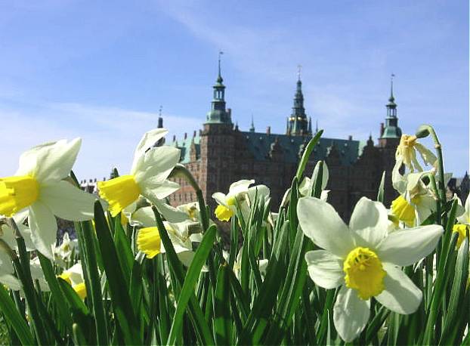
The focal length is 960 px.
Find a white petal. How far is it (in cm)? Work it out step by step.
Pixel: (409, 245)
Endpoints: (378, 256), (443, 232)
Apparent size = sqrt((443 - 378)^2 + (256 - 232)^2) = 69 px
Real size ≈ 3.7 cm
Distance from the camera = focal length * real size / apparent size = 960 * 3.7 / 69 = 51.5 cm
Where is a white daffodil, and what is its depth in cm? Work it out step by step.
Pixel: (363, 261)
Endpoints: (303, 197), (412, 312)
Apparent size = sqrt((412 - 303)^2 + (312 - 197)^2) = 158 px
Real size ≈ 8.6 cm
Distance from the camera = focal length * real size / apparent size = 960 * 8.6 / 158 = 52.3 cm
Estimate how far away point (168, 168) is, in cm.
55.9
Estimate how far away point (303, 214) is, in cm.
51.5
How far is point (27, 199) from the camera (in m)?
0.53
